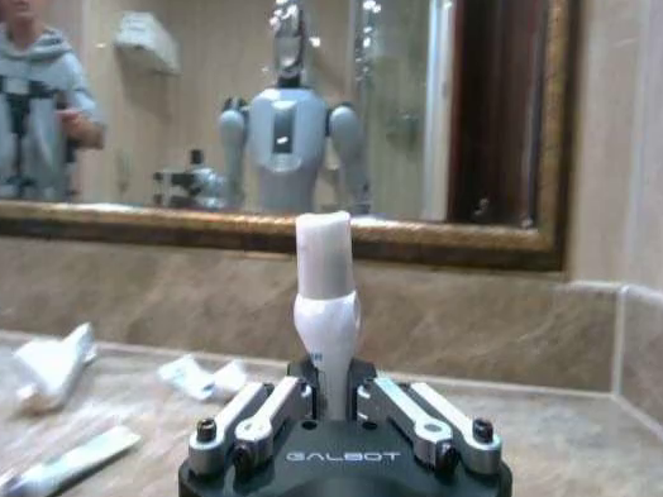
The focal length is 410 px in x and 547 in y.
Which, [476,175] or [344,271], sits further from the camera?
[476,175]

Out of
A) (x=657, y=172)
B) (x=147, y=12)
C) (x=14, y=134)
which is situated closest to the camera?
(x=657, y=172)

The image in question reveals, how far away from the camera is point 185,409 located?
1.633 ft

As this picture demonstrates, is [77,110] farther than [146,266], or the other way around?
[77,110]

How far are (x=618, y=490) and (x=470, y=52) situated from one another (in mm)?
1433

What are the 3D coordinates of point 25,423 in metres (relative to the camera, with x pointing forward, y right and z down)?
(0.447, -0.346, 0.148)

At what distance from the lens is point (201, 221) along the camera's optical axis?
637 mm

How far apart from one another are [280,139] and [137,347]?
2.759 ft

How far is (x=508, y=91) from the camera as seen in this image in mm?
1431

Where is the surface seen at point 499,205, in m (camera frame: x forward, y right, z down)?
(1.489, 0.586, -0.114)

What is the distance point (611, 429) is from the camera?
519mm

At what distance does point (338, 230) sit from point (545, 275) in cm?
52.1

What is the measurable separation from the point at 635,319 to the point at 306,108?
1.050 metres

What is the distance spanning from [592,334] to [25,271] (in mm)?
902

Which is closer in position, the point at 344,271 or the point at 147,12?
the point at 344,271

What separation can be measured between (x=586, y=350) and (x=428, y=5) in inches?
77.35

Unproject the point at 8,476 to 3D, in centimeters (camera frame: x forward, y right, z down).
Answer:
(36.1, -29.6, 15.6)

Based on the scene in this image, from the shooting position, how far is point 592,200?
0.615m

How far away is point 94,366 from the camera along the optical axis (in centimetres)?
58.7

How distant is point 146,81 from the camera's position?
259.3 centimetres

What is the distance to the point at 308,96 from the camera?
1.400 m

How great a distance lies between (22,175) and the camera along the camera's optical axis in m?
1.481

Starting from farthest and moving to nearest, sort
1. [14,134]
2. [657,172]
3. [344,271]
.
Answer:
[14,134] > [657,172] > [344,271]
